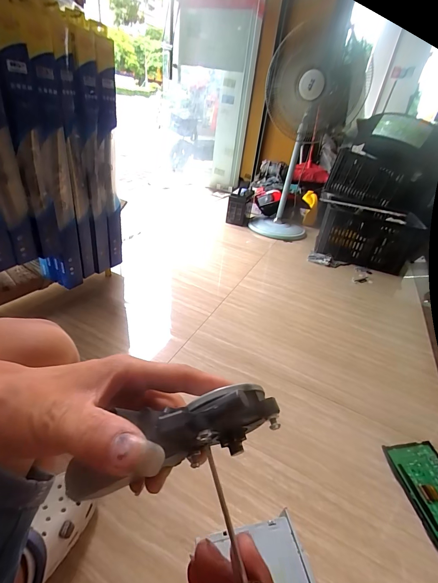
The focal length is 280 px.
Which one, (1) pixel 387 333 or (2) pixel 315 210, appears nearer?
(1) pixel 387 333

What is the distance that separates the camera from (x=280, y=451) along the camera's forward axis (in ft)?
2.15

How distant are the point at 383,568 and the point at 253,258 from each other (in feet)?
3.96

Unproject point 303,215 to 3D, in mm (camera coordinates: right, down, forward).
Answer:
(580, -528, 1961)

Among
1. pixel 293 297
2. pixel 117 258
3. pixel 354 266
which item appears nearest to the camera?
pixel 117 258

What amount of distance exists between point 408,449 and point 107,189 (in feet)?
3.57

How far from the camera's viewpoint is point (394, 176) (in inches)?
64.79

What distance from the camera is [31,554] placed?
0.41 m

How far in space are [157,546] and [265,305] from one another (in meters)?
0.82

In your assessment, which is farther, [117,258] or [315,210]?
[315,210]

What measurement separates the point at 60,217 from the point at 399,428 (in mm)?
1080

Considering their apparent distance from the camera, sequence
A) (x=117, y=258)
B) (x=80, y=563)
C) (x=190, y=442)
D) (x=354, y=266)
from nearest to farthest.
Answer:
(x=190, y=442) < (x=80, y=563) < (x=117, y=258) < (x=354, y=266)

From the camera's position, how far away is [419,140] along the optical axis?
65.93 inches

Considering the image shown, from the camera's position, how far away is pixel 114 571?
1.538ft

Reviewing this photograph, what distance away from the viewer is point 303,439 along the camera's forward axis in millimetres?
688

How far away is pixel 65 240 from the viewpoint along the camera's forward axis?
2.704ft

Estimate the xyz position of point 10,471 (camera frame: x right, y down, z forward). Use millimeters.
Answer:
(-185, 160, 252)

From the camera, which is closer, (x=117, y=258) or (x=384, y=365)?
(x=384, y=365)

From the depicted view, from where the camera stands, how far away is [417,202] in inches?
66.63

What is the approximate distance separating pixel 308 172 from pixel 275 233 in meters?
0.75

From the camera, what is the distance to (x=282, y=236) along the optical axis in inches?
68.98

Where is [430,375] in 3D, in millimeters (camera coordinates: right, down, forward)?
(671, 267, 902)

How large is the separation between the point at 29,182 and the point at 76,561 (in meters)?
0.77
